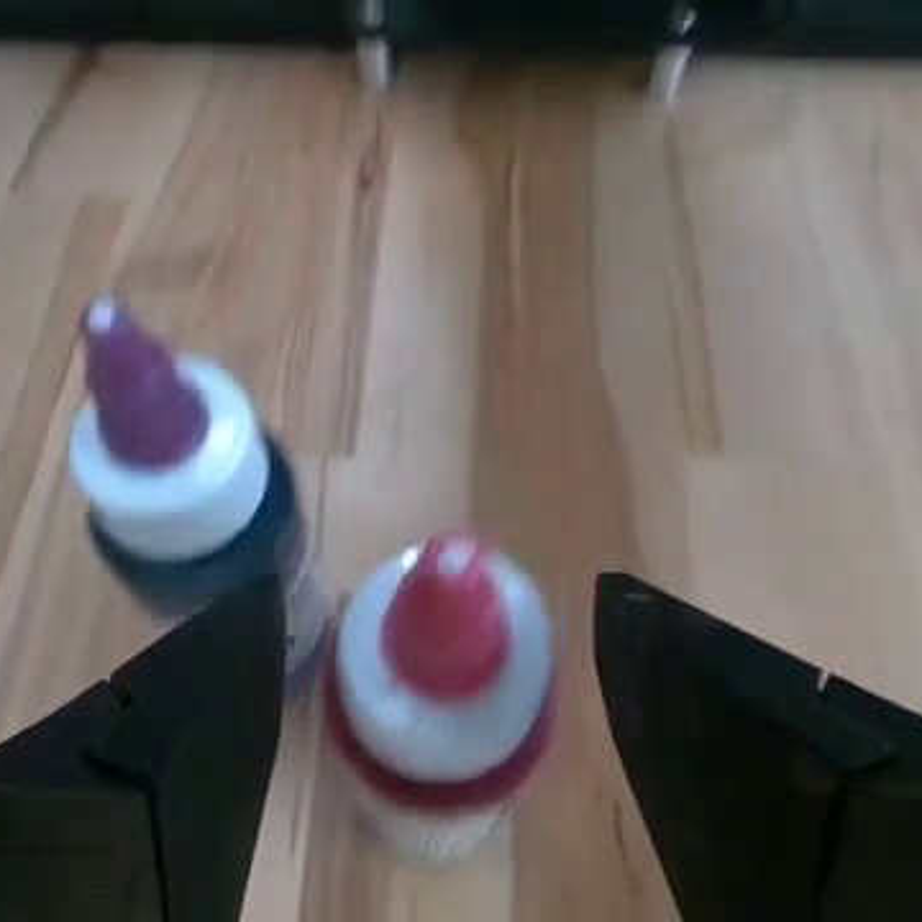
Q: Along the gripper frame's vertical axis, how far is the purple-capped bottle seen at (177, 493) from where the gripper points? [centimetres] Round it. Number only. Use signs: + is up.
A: 1
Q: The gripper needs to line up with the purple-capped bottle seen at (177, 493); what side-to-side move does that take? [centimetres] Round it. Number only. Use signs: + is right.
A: -4
